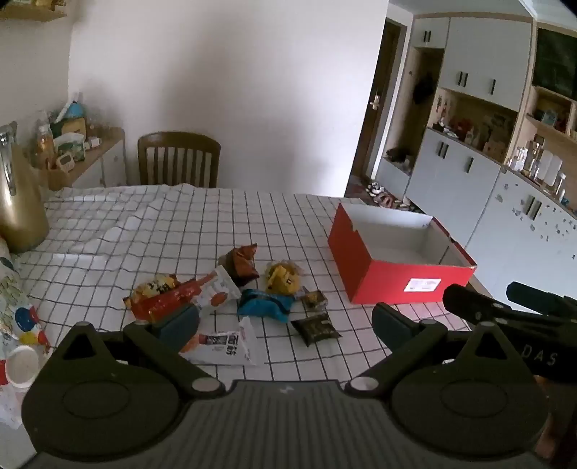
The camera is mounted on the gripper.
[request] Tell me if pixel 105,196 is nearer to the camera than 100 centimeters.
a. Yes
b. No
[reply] a
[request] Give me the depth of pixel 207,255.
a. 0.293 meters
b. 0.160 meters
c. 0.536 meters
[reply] c
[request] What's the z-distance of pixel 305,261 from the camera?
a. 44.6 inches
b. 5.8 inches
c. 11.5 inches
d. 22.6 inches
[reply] d
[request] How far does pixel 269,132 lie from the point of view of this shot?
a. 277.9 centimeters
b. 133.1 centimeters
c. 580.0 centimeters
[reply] b
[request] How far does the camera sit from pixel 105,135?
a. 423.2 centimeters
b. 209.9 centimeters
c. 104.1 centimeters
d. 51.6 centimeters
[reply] c
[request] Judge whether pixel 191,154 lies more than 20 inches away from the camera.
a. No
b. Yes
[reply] b
